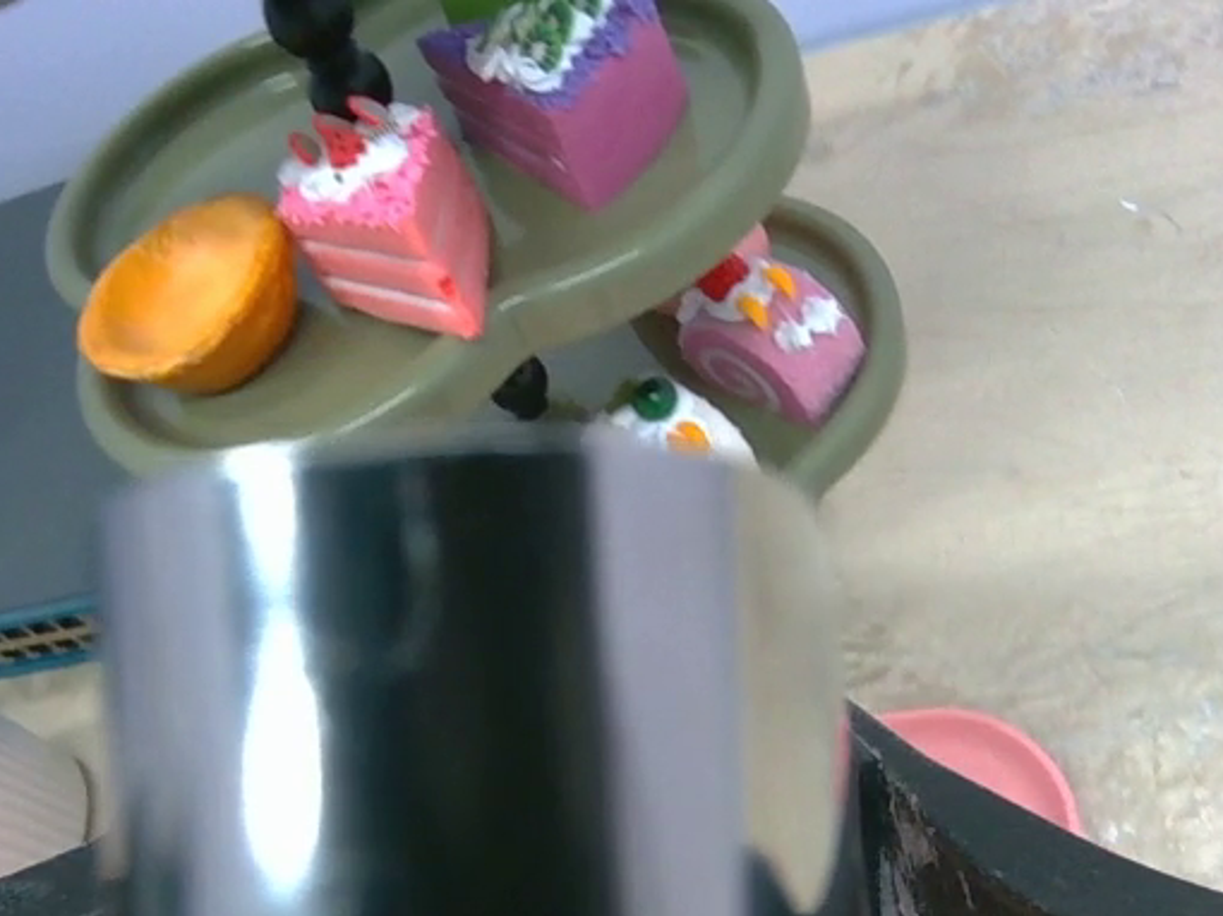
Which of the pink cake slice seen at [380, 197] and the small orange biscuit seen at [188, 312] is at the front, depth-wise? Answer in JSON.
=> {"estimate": "pink cake slice"}
